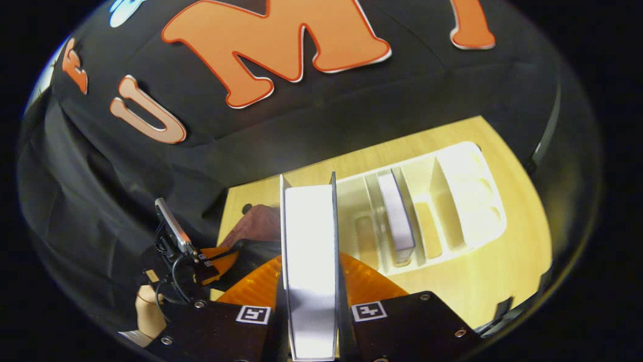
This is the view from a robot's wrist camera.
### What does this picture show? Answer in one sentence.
A fisheye view shows a gripper above a light wooden table with a pale compartmented tray, in front of black fabric decorated with large orange letters.

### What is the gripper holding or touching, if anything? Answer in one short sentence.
It is holding a slim, white-edged rectangular object.

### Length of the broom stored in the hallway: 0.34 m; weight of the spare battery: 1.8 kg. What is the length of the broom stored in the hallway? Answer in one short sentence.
The broom is 0.34 m long.

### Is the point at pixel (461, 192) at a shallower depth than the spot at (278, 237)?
Yes

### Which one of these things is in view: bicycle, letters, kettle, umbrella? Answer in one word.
Letters

